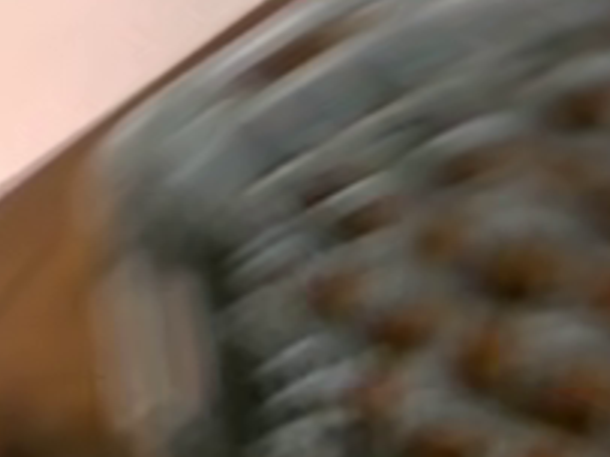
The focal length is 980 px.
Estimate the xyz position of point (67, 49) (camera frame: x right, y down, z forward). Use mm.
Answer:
(-135, -102, 539)

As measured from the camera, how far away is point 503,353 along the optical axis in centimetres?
40.8

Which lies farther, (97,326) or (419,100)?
(97,326)

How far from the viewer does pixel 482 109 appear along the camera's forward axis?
0.439m

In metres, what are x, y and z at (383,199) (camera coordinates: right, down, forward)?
(0.033, -0.014, 0.457)

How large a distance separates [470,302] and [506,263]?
0.021 m

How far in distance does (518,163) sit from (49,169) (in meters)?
0.310

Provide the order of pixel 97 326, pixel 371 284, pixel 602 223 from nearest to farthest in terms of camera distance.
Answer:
pixel 602 223, pixel 371 284, pixel 97 326

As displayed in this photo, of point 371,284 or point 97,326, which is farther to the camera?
point 97,326

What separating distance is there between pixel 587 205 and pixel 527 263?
32 millimetres

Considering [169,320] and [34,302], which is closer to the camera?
[169,320]

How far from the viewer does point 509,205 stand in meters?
0.423

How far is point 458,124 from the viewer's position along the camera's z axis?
44.4cm

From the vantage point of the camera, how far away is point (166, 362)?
15.75 inches

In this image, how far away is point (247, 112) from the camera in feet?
1.474

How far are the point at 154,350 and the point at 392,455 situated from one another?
0.347ft

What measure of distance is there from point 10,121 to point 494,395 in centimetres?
33.2

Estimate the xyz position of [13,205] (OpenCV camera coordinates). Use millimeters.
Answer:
(-192, -14, 623)

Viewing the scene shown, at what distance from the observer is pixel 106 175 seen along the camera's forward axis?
1.429ft

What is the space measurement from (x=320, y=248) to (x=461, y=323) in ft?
0.259

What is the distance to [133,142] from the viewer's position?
17.35 inches

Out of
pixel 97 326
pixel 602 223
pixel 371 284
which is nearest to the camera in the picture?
pixel 602 223

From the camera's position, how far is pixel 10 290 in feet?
1.974
